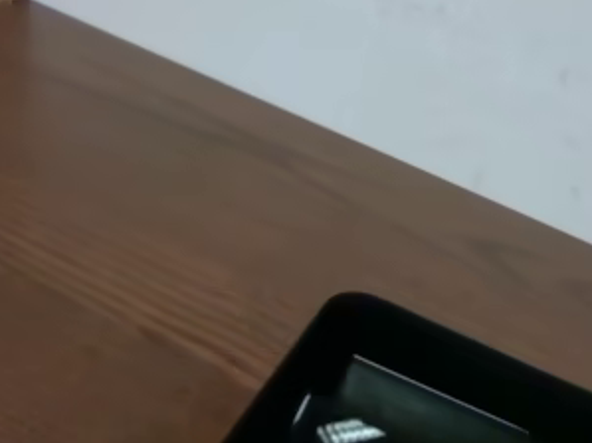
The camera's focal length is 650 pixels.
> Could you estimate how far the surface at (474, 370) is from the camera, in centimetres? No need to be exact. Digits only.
33
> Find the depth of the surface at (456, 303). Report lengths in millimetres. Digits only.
431
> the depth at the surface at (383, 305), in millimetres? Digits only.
336
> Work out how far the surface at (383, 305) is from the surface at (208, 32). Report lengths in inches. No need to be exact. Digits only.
15
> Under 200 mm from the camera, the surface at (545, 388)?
no
